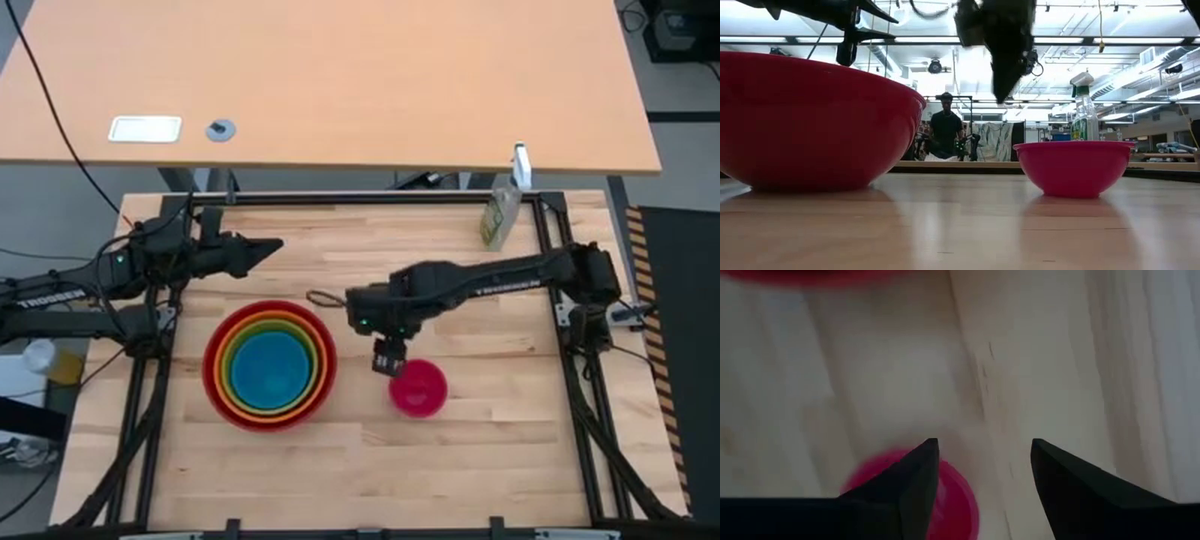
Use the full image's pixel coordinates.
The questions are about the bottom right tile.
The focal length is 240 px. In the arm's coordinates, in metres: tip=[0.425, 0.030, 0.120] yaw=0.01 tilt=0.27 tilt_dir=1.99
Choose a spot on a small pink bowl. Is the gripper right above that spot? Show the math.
Small pink bowl: at (948, 494)
Going straight down, the gripper lands at: (986, 411)
Error right in the image ≈ -0.037 m
Error up in the image ≈ -0.085 m
Image right, in the arm's axes = (cos(yaw), sin(yaw)) = (cos(0.01), sin(0.01)) = (1.000, 0.010)
Image up, in the arm's axes = (-sin(yaw), cos(yaw)) = (-0.010, 1.000)
Move = error right × image right + error up × image up = -0.037 × (1.000, 0.010) + (-0.085) × (-0.010, 1.000) = (-0.036, -0.085) m
New position = tip + move = (0.425, 0.030) + (-0.036, -0.085) = (0.389, -0.055) m
Distance to move = √((-0.036)² + (-0.085)²) = 0.092 m
Lined up (within 0.02 m)? 0.092 ≥ 0.02, so no
